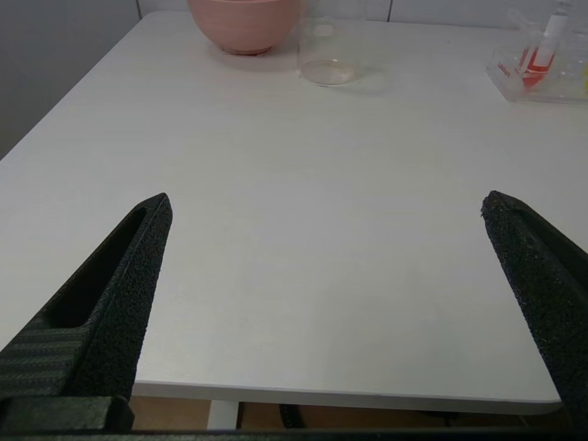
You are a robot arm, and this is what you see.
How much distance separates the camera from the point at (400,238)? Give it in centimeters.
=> 29.0 centimeters
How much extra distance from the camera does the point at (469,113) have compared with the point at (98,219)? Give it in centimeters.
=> 12.6 centimeters
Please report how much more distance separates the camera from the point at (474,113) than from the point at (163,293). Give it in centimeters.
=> 17.2 centimeters
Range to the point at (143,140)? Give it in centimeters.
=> 37.1 centimeters
